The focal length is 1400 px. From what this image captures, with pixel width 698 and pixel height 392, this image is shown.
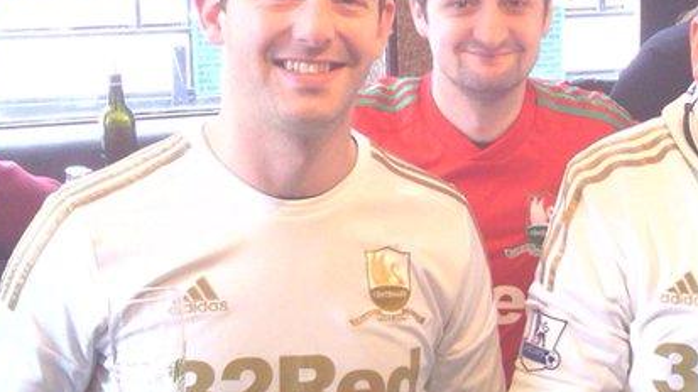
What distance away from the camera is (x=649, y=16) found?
4.41 m

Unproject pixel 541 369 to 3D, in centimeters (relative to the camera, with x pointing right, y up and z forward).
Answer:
(26, -24, 188)

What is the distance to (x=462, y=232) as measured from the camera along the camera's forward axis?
1906mm

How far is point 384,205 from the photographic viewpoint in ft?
6.08

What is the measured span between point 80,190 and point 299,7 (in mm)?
367

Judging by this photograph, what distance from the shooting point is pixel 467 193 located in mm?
2562

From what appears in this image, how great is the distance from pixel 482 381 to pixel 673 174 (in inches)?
16.2

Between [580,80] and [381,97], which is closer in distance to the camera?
[381,97]

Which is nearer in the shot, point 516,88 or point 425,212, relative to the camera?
point 425,212

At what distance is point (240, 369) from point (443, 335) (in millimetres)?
296

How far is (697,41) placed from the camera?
2028mm

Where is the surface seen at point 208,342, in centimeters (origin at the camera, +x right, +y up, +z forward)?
(-17, -18, 174)

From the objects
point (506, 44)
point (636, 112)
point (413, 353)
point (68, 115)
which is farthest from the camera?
point (68, 115)

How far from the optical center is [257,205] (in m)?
1.80

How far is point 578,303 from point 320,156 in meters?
0.42

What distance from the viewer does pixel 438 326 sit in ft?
6.06

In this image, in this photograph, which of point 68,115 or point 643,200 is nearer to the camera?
point 643,200

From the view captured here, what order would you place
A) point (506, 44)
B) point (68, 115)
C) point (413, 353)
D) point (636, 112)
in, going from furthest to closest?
point (68, 115), point (636, 112), point (506, 44), point (413, 353)

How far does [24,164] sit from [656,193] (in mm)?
2572

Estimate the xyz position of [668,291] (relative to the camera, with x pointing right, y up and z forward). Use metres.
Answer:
(0.44, -0.13, 1.88)

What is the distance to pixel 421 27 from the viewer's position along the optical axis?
109 inches

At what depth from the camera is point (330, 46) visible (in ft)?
5.88

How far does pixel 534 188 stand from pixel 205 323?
978mm
